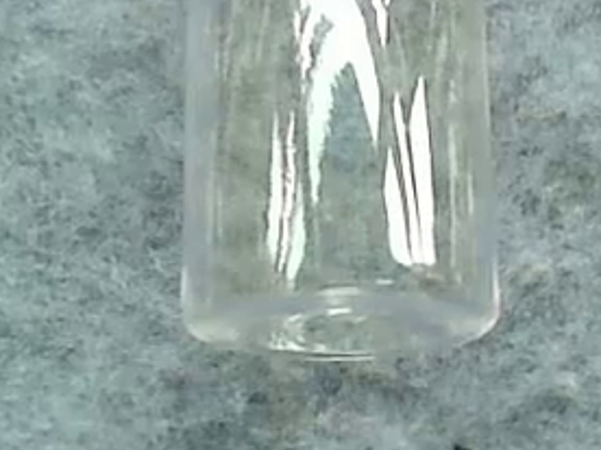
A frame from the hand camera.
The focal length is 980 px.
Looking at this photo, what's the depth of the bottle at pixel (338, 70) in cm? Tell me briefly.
Roughly 13.4 cm from the viewpoint.
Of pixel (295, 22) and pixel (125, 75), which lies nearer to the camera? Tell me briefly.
pixel (295, 22)
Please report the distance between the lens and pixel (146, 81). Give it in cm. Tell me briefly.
I'd say 16.6 cm.
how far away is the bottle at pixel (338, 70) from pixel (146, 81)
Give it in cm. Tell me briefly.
I get 4.3 cm.
